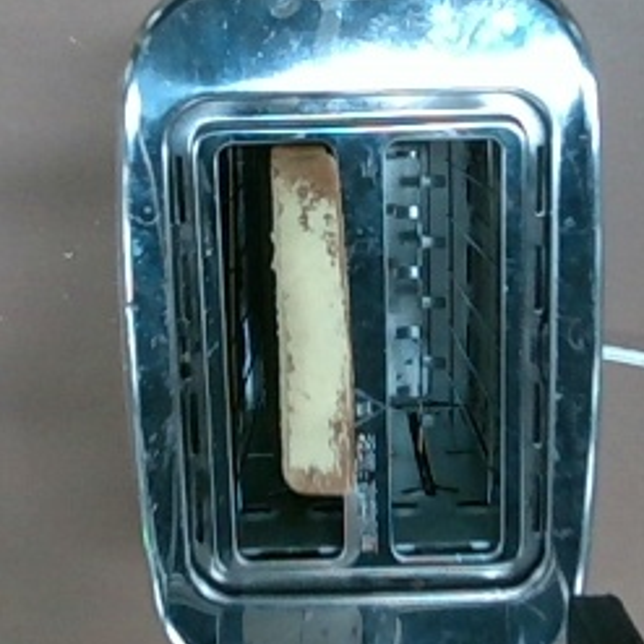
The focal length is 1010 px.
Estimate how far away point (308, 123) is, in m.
0.31
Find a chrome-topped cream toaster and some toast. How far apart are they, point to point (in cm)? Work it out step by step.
Chrome-topped cream toaster: at (361, 624), depth ≈ 33.8 cm
Toast: at (311, 319), depth ≈ 30.5 cm
Gap across the image ≈ 10.6 cm
Depth gap = 33.8 - 30.5 = 3.3 cm
Straight-line distance = sqrt(gap across the image^2 + depth gap^2) = sqrt(10.6^2 + 3.3^2) = 11.1 cm
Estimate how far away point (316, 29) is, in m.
0.30
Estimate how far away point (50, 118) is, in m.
0.48
